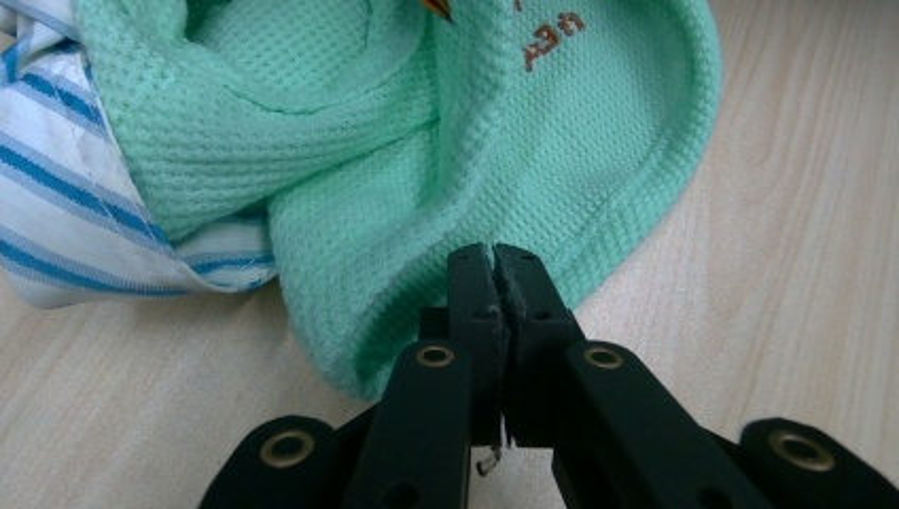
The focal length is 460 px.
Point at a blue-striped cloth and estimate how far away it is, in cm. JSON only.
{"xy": [85, 249], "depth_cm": 7.7}
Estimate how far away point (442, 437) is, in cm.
5.2
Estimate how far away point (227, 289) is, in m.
0.09
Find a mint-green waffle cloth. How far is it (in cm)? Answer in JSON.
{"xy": [422, 134], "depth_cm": 11.2}
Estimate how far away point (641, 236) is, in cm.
12.4
